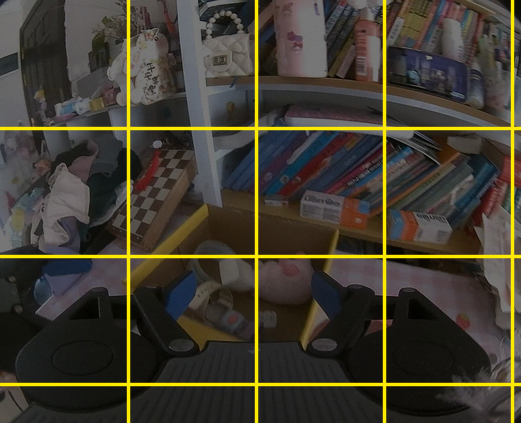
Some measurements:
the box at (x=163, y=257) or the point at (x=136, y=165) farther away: the point at (x=136, y=165)
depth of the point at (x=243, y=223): 42 cm
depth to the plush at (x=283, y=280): 34 cm
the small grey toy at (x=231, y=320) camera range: 31 cm
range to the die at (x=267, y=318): 33 cm
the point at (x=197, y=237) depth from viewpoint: 43 cm
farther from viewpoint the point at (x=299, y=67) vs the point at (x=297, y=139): the point at (x=297, y=139)
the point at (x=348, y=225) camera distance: 48 cm
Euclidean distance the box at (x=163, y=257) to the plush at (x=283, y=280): 18 cm
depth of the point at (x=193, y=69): 40 cm
